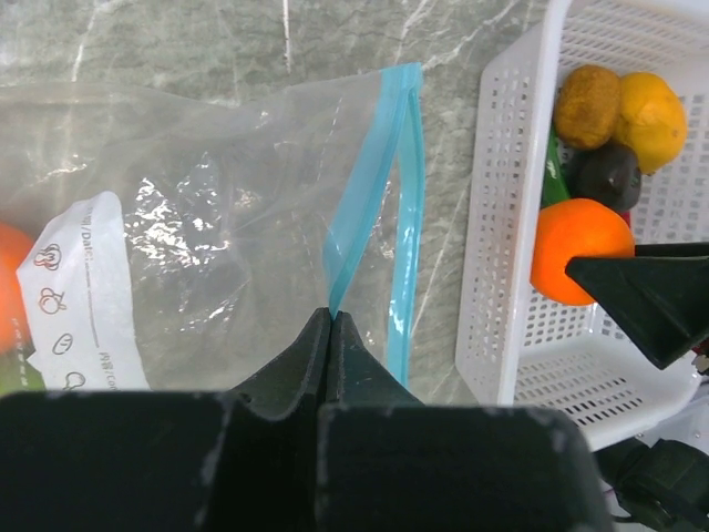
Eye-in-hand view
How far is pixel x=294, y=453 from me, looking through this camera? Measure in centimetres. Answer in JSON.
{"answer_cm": 5.2}
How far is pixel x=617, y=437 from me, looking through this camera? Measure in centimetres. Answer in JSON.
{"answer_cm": 38.2}
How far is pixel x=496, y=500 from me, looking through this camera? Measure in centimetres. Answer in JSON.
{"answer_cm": 2.9}
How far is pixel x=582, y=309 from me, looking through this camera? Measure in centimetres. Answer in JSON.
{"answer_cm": 47.5}
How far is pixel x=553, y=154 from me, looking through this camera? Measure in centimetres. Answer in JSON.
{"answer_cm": 37.8}
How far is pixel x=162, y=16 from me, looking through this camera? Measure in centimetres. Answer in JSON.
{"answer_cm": 25.5}
